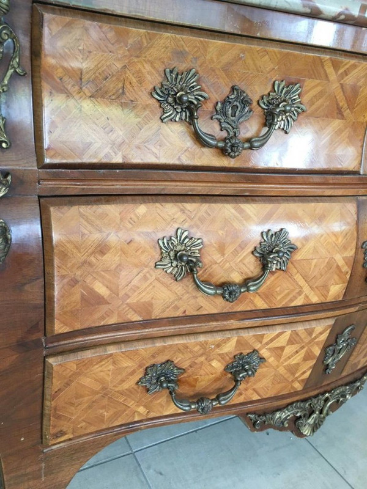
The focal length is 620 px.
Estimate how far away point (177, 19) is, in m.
0.647
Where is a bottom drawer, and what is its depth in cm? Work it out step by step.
Pixel: (203, 364)
Endpoints: (46, 401), (323, 345)
Apparent size = √((323 - 46)² + (401 - 345)²) = 283 px
Actual size ≈ 36.0 cm
Distance from the camera = focal length × actual size / apparent size = 620 × 36.0 / 283 = 78.9 cm
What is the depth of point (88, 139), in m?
0.657
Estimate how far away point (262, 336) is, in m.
0.815
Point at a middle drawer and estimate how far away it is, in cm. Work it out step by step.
Pixel: (229, 238)
Endpoints: (46, 264), (359, 245)
Apparent size = √((359 - 46)² + (264 - 245)²) = 314 px
Actual size ≈ 37.0 cm
Distance from the camera = focal length × actual size / apparent size = 620 × 37.0 / 314 = 73.1 cm
